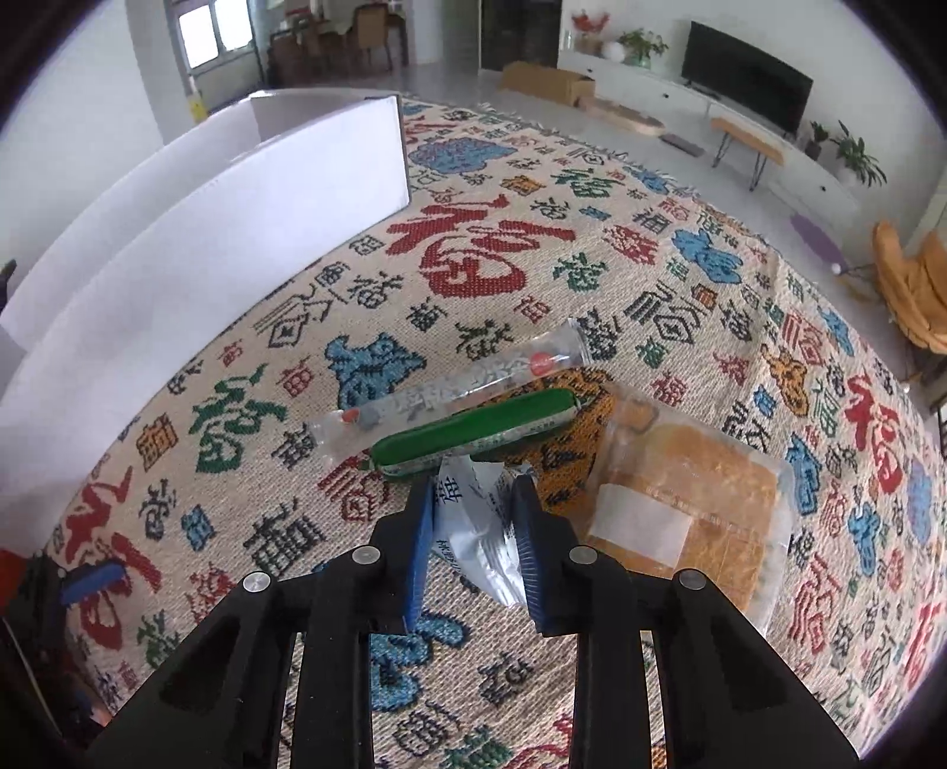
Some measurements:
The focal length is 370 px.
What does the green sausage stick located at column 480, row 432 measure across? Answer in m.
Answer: 0.019 m
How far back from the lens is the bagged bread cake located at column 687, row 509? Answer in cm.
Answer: 10.9 cm
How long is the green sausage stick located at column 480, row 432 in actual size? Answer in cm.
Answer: 9.7 cm
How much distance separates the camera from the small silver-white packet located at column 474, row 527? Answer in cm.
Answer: 11.0 cm
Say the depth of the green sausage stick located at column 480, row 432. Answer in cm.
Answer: 15.4 cm
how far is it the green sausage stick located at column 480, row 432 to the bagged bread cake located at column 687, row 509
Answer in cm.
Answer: 9.0 cm
